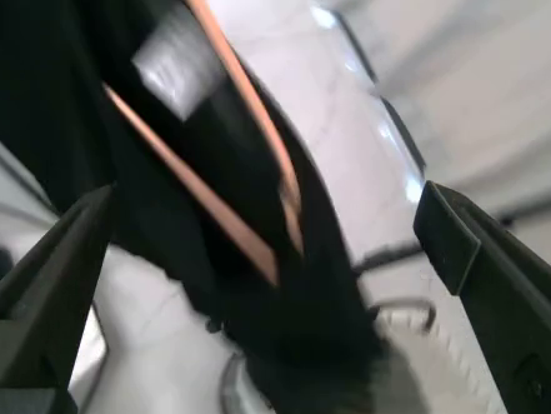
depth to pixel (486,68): 129.2 cm
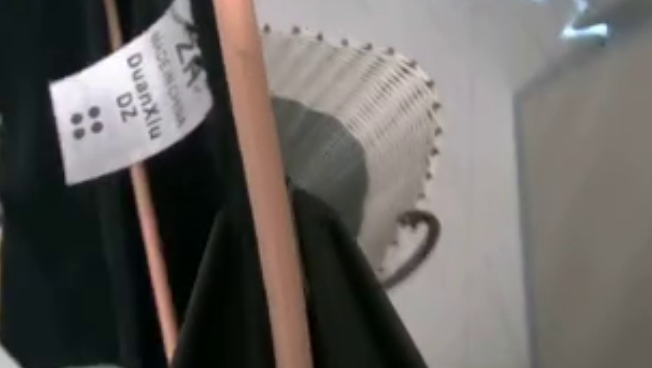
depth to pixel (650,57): 132.6 cm
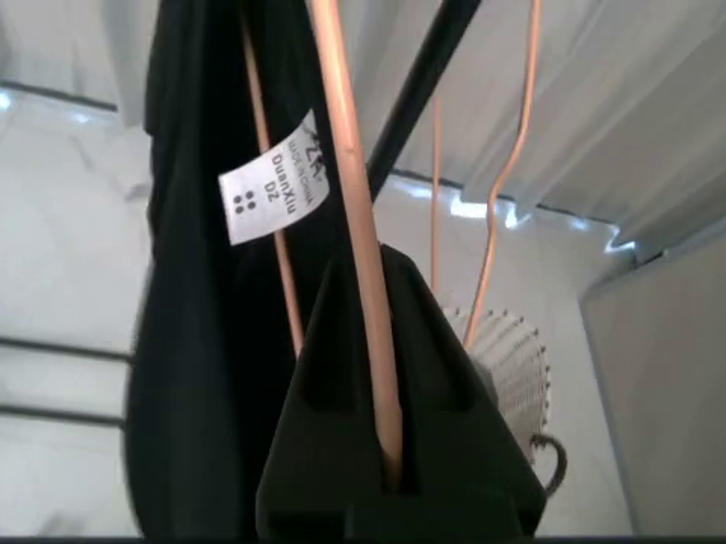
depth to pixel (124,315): 110.6 cm
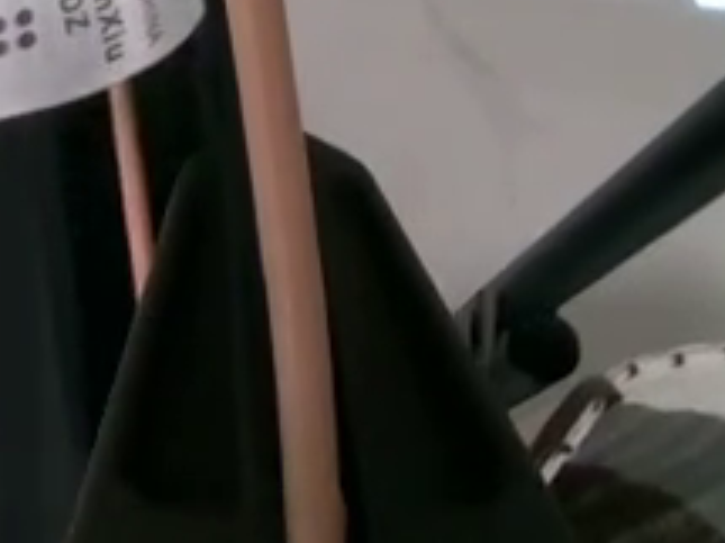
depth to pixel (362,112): 121.3 cm
